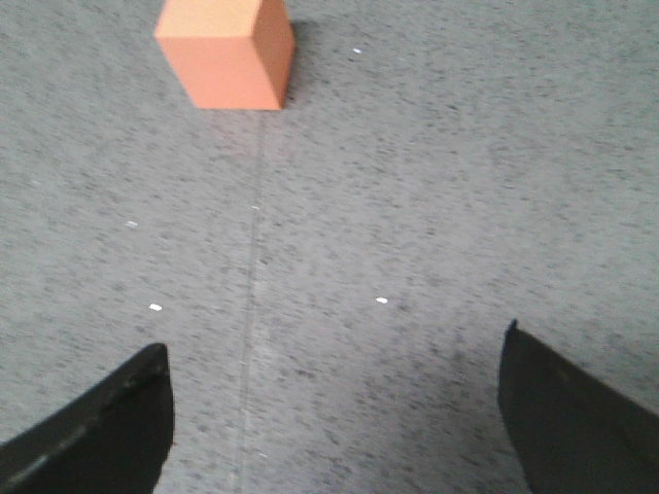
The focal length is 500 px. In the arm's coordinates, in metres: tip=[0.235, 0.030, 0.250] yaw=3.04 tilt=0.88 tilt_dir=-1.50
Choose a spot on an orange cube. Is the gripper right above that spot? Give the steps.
Orange cube: pixel (228, 48)
Going straight down, the gripper lands at: (398, 443)
Offset right in the image ~ -0.073 m
Offset up in the image ~ 0.207 m
Image right, in the arm's axes = (cos(yaw), sin(yaw)) = (cos(3.04), sin(3.04)) = (-0.995, 0.101)
Image up, in the arm's axes = (-sin(yaw), cos(yaw)) = (-0.101, -0.995)
Move = offset right * image right + offset up * image up = -0.073 * (-0.995, 0.101) + 0.207 * (-0.101, -0.995) = (0.052, -0.213) m
New position = tip + move = (0.235, 0.030) + (0.052, -0.213) = (0.287, -0.183) m
Length of the move = sqrt(0.052**2 + (-0.213)**2) = 0.219 m
Lined up (within 0.02 m)? 0.219 >= 0.02, so no
